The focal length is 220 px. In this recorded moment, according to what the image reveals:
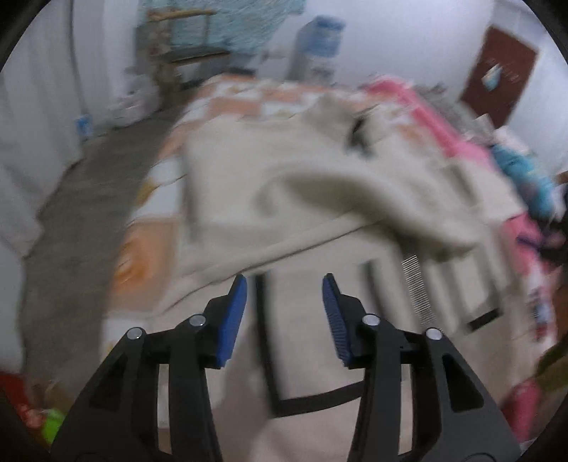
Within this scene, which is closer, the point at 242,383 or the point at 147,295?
the point at 242,383

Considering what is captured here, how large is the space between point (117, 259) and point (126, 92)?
1.63 metres

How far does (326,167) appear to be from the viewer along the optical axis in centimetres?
22.2

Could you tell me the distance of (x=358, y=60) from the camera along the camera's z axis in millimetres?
1491

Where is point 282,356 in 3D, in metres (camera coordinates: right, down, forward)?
(-0.002, 0.098, 0.143)

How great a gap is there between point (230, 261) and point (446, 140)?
601 millimetres

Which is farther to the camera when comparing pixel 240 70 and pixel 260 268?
pixel 240 70

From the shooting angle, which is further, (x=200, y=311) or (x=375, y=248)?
(x=375, y=248)

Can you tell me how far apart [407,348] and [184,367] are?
0.08m

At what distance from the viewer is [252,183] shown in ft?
0.70

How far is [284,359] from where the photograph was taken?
0.467 ft

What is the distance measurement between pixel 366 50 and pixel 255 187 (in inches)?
82.93

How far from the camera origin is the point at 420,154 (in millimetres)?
367

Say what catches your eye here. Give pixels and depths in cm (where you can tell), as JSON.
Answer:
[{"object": "water dispenser", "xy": [319, 46]}, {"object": "large cream jacket", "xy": [284, 198], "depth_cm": 21.1}]

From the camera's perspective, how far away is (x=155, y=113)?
115.9 centimetres

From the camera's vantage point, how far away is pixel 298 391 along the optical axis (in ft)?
0.42

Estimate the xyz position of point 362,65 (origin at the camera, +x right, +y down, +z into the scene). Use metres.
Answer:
(0.720, -1.498, 1.538)

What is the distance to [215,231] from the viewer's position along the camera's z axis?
175 mm
